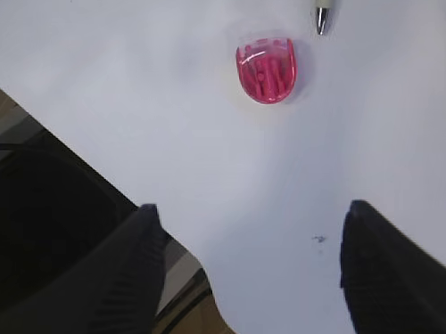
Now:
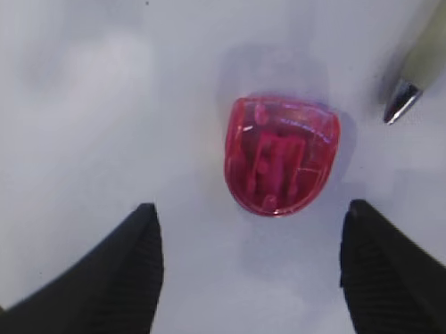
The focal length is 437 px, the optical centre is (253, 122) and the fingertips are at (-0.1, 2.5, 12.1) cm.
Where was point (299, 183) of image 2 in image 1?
[283, 80]
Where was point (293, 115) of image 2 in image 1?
[266, 45]
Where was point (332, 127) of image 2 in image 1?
[289, 44]
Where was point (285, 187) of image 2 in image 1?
[276, 84]
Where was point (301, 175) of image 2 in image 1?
[282, 74]
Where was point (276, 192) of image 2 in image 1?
[272, 89]
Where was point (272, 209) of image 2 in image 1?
[273, 98]
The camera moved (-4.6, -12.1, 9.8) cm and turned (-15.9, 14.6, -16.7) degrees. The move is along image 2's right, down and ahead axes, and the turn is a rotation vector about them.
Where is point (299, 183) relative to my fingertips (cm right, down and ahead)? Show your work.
In image 1: (283, 80)
Lens distortion: small
With the camera's turn undone = (283, 80) rotated by (15.9, -14.6, 16.7) degrees = (200, -55)
Disparity in y = -55 − 183 = -238 px
Pixels from centre = -55 − 122 = -177 px
Depth = (focal length × move down − pixels from centre × move ahead) ÷ disparity = (437 × (-12.1) − (-177) × 9.8) ÷ (-238) = (-5287.7 − (-1734.6)) ÷ (-238) = -3553.1 ÷ (-238) = 14.9 cm
Right of the camera = (x − centre x) × depth ÷ focal length = (299 − 253) × 14.9 ÷ 437 = 1.6 cm
Down from the camera = (y − centre y) × depth ÷ focal length = (183 − 122) × 14.9 ÷ 437 = 2.1 cm
Offset = (right, down, depth) − fingertips = (1.6, 2.1, 14.9) − (-0.1, 2.5, 12.1) = (1.7, -0.4, 2.8) cm
Between the fingers? no
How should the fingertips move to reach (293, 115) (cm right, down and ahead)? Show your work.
In image 1: (266, 45)
Lens distortion: small
With the camera's turn undone = (266, 45) rotated by (15.9, -14.6, 16.7) degrees = (193, -101)
Disparity in y = -101 − 115 = -216 px
Pixels from centre = -101 − 122 = -223 px
Depth = (focal length × move down − pixels from centre × move ahead) ÷ disparity = (437 × (-12.1) − (-223) × 9.8) ÷ (-216) = (-5287.7 − (-2185.4)) ÷ (-216) = -3102.3 ÷ (-216) = 14.4 cm
Right of the camera = (x − centre x) × depth ÷ focal length = (293 − 253) × 14.4 ÷ 437 = 1.3 cm
Down from the camera = (y − centre y) × depth ÷ focal length = (115 − 122) × 14.4 ÷ 437 = -0.2 cm
Offset = (right, down, depth) − fingertips = (1.3, -0.2, 14.4) − (-0.1, 2.5, 12.1) = (1.4, -2.7, 2.3) cm
Between the fingers? no
